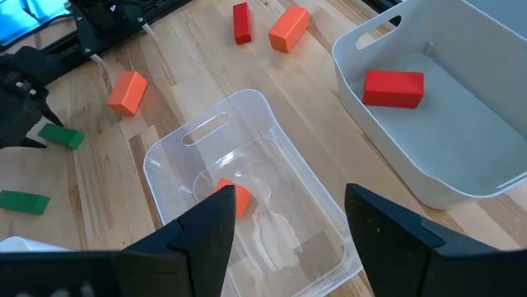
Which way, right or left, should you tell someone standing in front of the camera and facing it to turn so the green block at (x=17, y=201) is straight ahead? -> right
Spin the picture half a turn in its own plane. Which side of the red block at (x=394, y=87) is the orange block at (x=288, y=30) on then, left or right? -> right
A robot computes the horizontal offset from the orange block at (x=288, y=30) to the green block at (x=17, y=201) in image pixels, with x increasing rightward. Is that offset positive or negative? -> negative
